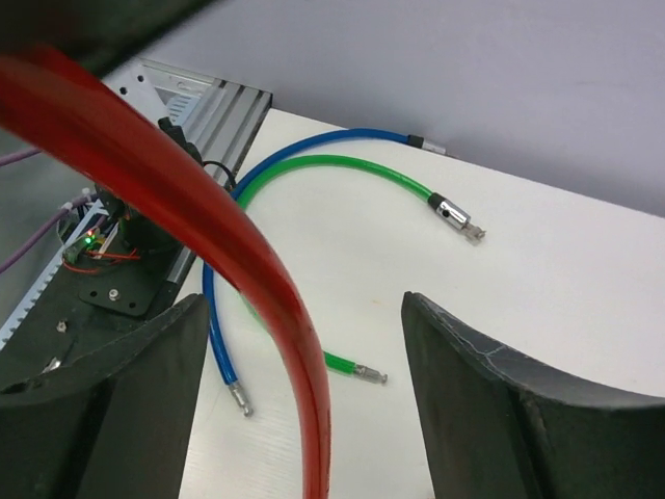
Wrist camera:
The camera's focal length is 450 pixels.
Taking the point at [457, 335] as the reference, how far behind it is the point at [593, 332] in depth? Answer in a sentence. The difference in camera distance, the point at [593, 332] minus the point at [457, 335], is 424 mm.
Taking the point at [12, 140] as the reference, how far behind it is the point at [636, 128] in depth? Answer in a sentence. The difference in camera distance, the point at [636, 128] minus the point at [12, 140], is 99 mm.
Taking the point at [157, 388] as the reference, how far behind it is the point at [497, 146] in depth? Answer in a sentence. The difference in camera distance, the point at [497, 146] minus the point at [157, 388], is 589 mm.
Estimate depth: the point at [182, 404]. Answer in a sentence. As far as I can tell, the point at [182, 404] is 115 mm from the camera.
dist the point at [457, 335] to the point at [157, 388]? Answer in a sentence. A straight line from the point at [457, 335] to the point at [157, 388] would be 69 mm long.
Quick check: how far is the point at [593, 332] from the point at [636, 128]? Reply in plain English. Straight-line distance, the point at [593, 332] to the point at [636, 128]: 297 mm.
